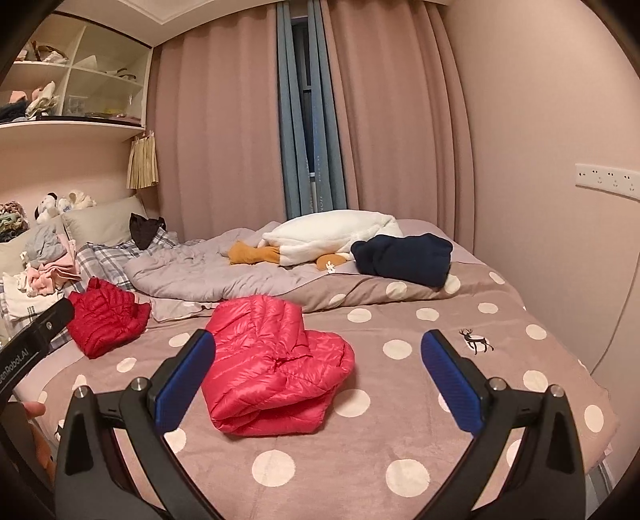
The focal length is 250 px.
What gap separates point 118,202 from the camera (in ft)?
3.88

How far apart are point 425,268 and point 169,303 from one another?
2.945ft

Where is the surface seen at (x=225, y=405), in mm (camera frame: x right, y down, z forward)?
(-135, 202, 285)

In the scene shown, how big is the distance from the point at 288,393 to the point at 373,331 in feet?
1.07

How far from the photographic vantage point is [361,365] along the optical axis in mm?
474

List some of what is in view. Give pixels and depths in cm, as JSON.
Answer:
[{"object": "pink-red puffer jacket", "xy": [272, 368], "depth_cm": 33.1}, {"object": "polka-dot blanket", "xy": [400, 420], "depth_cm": 32.7}, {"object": "folded navy garment", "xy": [404, 258], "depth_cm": 72.0}]

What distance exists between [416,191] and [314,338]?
1.22 meters

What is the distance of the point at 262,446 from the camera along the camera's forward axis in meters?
0.30

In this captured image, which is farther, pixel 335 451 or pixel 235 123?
pixel 235 123

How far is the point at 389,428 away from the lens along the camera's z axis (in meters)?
0.32

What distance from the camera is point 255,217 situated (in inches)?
59.80

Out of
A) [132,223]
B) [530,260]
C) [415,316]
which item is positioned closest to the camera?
[415,316]

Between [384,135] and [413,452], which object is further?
[384,135]

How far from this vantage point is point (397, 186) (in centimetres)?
136.3

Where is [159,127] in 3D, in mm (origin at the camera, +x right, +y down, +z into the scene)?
(-1206, -998, 1322)

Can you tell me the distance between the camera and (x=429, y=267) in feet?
2.25

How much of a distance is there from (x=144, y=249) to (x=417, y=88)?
188.3cm

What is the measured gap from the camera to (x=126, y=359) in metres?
0.47
